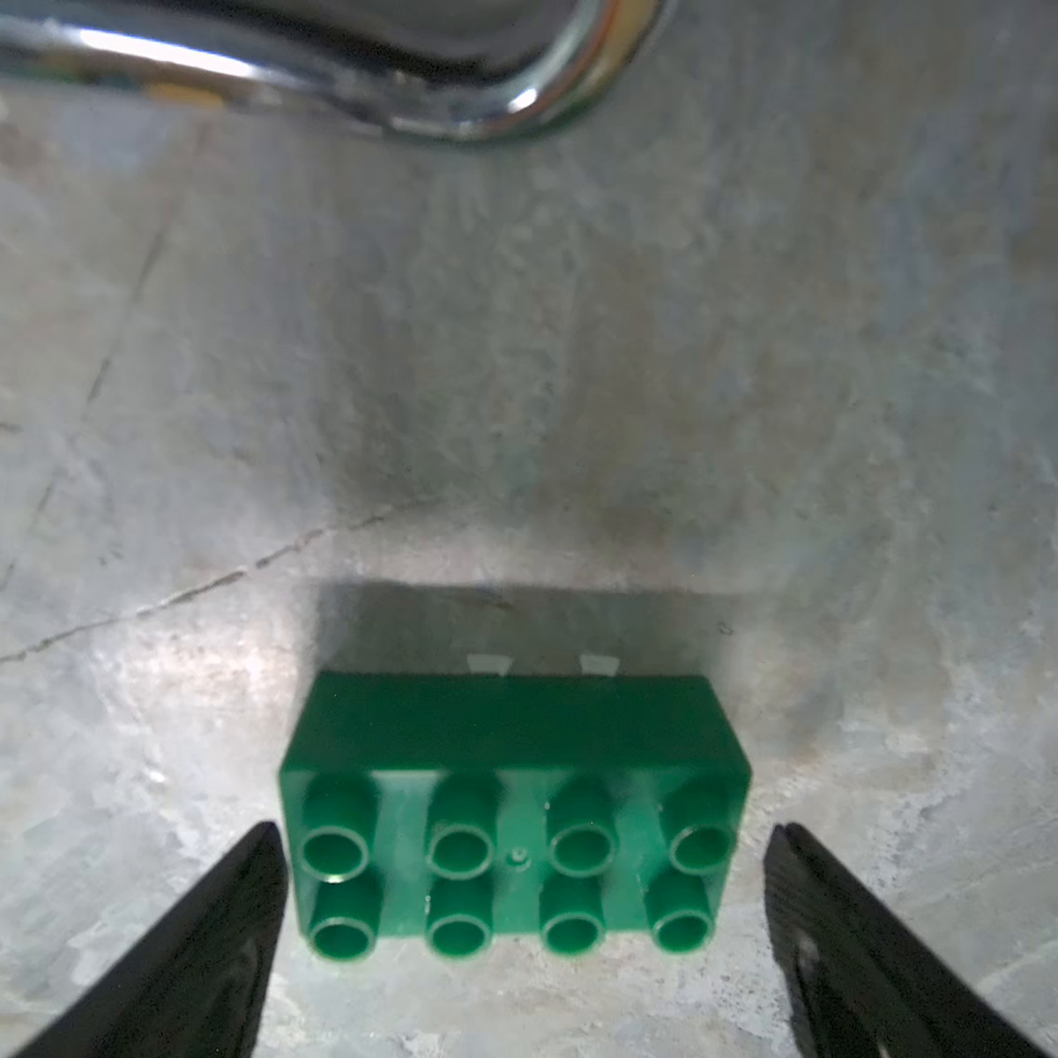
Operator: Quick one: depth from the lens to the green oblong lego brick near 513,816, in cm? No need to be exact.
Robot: The camera is 8 cm from the green oblong lego brick near 513,816.
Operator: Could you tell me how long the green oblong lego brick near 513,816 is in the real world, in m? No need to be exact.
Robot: Around 0.06 m long.
